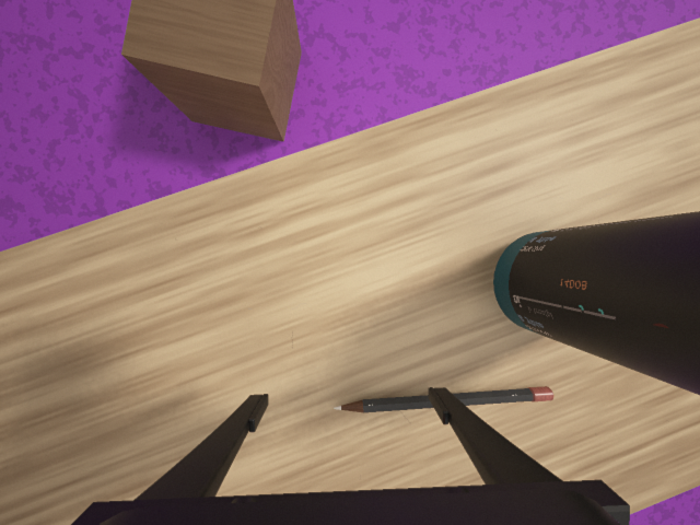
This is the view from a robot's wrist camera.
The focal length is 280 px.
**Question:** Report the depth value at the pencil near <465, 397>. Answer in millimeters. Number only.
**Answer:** 163

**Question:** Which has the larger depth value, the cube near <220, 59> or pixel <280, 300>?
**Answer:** pixel <280, 300>

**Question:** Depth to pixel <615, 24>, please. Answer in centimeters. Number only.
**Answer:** 17.2

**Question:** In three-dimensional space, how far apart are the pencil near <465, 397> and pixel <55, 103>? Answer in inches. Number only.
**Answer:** 11.3

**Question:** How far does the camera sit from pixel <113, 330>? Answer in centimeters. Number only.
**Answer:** 15.9

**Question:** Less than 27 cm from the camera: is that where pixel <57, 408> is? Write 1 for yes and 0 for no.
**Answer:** 1

